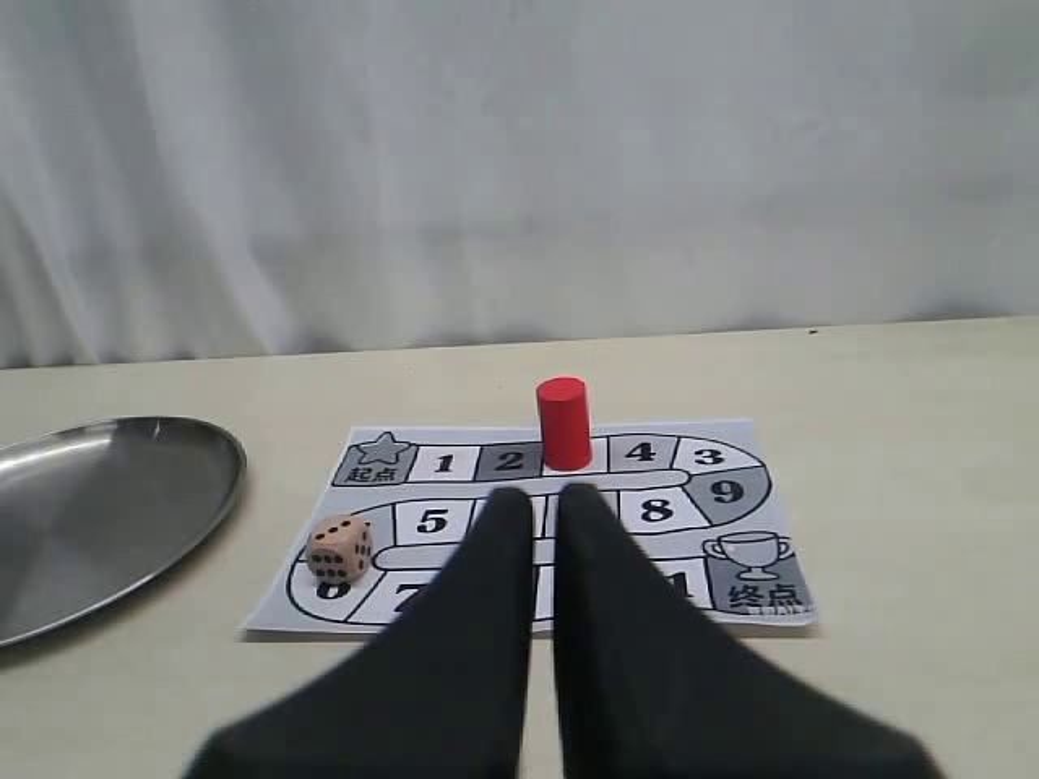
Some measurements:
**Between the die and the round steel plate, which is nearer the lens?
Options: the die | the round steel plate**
the die

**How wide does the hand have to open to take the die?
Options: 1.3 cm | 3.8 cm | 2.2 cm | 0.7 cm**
3.8 cm

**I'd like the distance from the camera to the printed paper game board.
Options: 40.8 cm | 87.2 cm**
40.8 cm

